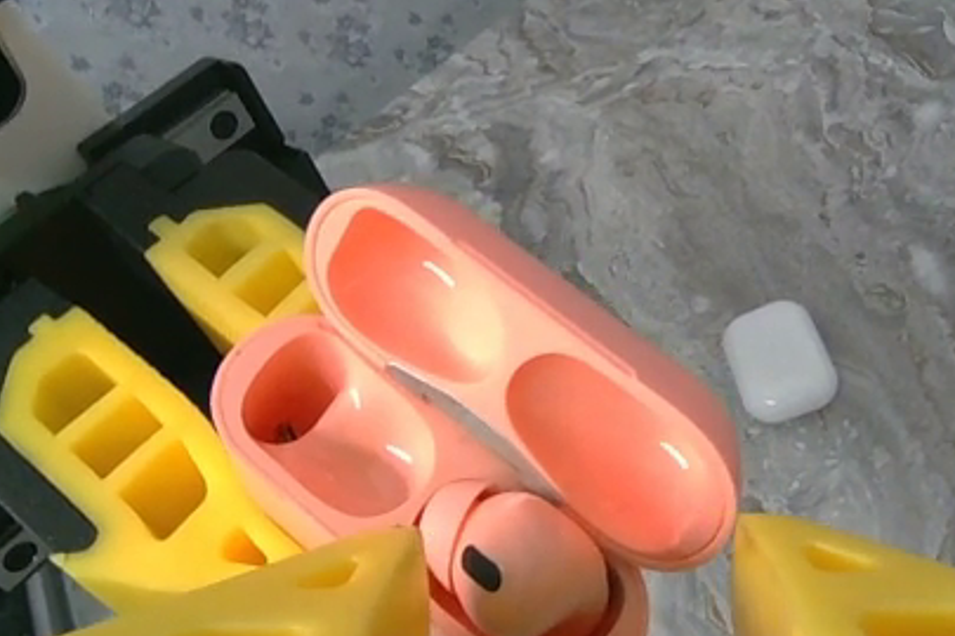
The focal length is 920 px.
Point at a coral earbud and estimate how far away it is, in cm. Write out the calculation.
Pixel: (527, 573)
Endpoints: (442, 491), (583, 632)
Apparent span = sqrt((583 - 442)**2 + (632 - 491)**2) = 199 px
Actual span ~ 2.3 cm
Distance from the camera = focal length * actual span / apparent span = 920 * 2.3 / 199 = 10.6 cm
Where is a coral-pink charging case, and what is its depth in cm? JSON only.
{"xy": [427, 295], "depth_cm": 11.4}
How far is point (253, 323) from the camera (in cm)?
14.0
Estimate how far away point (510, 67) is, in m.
0.713
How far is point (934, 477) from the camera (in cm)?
38.2
